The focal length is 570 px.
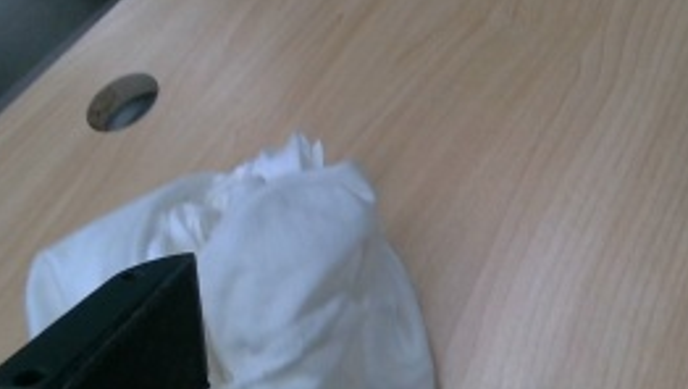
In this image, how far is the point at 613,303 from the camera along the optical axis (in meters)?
0.22

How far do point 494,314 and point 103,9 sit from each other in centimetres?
162.5

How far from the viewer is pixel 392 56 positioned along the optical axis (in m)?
0.34

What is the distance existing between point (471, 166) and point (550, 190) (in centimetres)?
4.0

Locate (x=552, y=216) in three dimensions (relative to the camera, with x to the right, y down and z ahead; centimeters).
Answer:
(9.3, 1.0, 24.6)

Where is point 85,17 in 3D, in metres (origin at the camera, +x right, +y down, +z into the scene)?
(-0.674, -0.462, 1.606)

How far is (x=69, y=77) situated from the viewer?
1.348 ft

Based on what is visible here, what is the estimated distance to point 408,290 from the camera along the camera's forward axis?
240mm

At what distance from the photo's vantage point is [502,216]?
254mm

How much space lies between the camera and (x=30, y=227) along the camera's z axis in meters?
0.34

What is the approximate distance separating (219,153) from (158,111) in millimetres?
62

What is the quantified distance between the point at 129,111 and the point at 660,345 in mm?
322

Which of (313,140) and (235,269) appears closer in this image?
(235,269)

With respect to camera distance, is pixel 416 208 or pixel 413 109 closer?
pixel 416 208

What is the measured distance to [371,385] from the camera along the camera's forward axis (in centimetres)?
21.2

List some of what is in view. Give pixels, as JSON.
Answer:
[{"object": "crumpled white cloth", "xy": [303, 321]}]

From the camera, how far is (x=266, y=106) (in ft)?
1.11

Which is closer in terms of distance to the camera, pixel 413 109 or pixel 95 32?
pixel 413 109
